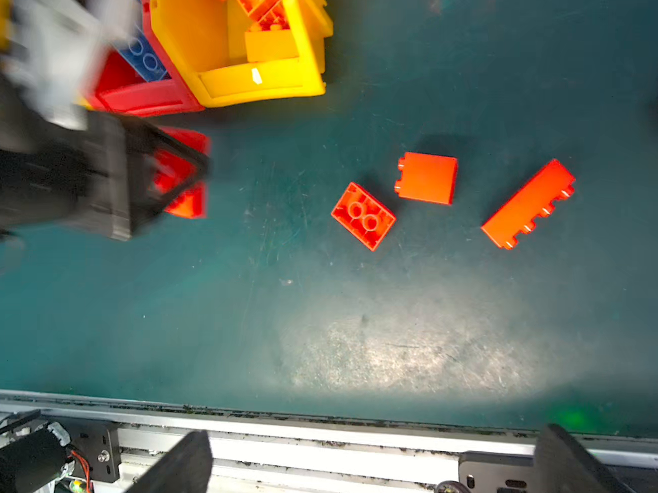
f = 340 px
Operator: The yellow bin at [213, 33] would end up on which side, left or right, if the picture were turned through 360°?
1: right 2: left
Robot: 2
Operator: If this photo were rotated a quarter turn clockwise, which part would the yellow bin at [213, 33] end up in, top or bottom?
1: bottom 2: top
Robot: 2
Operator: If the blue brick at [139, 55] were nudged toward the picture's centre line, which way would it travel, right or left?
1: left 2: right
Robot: 2
